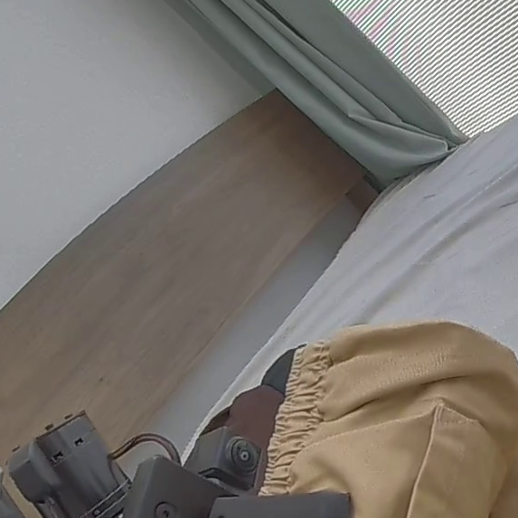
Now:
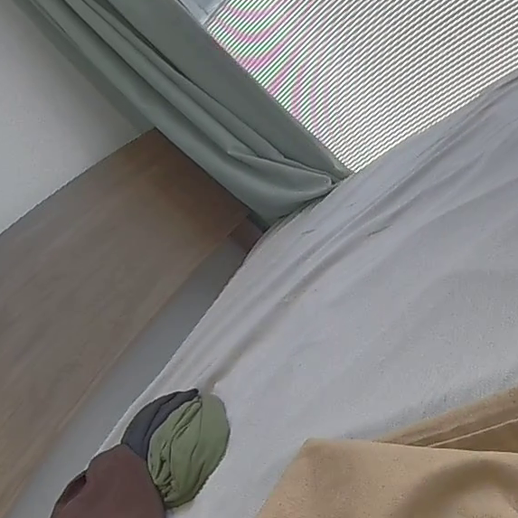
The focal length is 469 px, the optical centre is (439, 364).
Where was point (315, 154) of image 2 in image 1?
[432, 118]
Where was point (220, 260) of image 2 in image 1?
[337, 218]
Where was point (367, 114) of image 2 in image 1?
[479, 79]
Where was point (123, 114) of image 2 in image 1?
[244, 75]
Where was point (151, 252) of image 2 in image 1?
[274, 208]
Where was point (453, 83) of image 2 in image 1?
out of view
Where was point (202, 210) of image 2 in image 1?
[321, 168]
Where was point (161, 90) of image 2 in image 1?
[283, 54]
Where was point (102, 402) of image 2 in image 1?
[228, 346]
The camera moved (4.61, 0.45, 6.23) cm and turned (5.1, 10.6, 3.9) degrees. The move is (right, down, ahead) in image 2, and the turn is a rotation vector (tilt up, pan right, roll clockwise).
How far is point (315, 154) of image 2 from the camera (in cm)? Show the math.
In image 1: (432, 118)
Lens distortion: too large to triangulate
Depth by eye ≈ 119.7 cm
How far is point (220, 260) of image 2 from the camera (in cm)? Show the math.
In image 1: (337, 218)
Lens distortion: too large to triangulate
Depth by eye ≈ 122.6 cm
